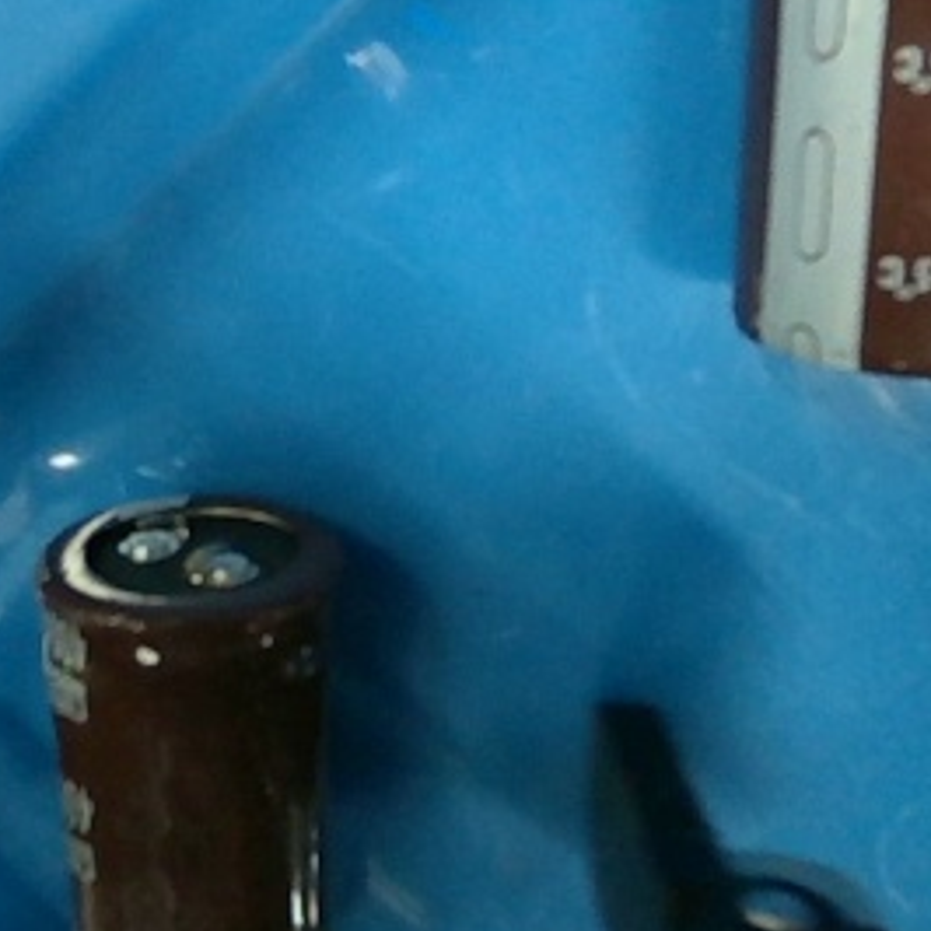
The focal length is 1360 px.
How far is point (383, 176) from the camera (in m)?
0.136
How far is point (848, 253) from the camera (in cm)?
10.8
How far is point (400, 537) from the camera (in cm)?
14.6
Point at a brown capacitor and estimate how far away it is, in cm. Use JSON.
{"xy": [194, 799], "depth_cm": 12.3}
